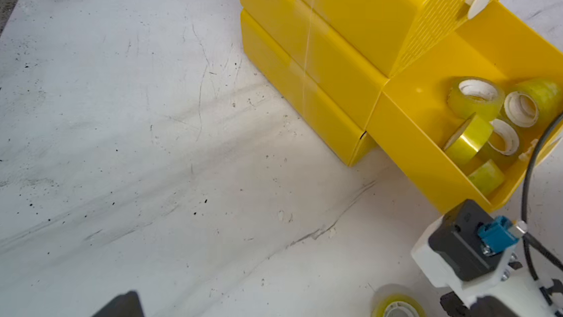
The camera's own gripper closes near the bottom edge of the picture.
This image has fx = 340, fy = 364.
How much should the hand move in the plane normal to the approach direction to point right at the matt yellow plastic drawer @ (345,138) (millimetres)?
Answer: right 38 mm, down 84 mm
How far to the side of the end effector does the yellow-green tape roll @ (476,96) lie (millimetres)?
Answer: right 170 mm
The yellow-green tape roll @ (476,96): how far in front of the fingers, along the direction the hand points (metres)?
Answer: 0.257 m
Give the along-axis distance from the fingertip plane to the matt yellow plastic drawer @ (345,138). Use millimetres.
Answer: 244 mm
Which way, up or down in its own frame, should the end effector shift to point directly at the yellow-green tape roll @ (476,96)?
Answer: down
